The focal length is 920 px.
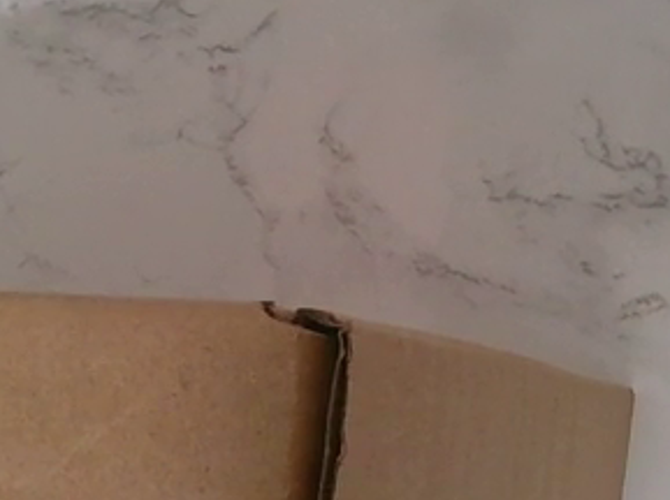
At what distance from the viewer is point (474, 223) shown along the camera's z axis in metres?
0.255

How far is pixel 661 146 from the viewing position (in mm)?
236

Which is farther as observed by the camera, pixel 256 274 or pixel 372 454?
pixel 256 274

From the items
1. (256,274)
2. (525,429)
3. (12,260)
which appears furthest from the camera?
(12,260)

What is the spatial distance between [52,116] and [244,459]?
272 mm

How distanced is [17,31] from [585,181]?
22.9cm

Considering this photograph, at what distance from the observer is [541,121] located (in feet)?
0.823

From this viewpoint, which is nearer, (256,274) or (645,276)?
(645,276)

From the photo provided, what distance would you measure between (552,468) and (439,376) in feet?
0.205

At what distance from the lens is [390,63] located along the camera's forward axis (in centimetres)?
27.5

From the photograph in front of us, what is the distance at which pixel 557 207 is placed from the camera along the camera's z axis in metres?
0.245

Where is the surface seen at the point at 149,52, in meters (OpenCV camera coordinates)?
(-0.065, -0.069, 0.319)

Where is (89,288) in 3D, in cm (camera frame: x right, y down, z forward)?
(-8.6, 1.3, 31.5)

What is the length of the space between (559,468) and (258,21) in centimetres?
18.5

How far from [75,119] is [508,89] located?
16.1 centimetres

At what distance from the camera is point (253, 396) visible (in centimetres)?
9.2

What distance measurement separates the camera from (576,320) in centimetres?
23.8

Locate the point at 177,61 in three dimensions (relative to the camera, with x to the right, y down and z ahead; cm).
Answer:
(-5.4, -6.4, 31.3)

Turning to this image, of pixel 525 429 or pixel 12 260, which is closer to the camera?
pixel 525 429

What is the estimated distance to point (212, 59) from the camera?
306 millimetres

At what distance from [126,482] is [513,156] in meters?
0.178

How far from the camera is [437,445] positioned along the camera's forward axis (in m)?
0.116

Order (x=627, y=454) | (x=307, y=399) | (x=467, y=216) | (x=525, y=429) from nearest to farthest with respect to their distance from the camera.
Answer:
(x=307, y=399) < (x=525, y=429) < (x=627, y=454) < (x=467, y=216)
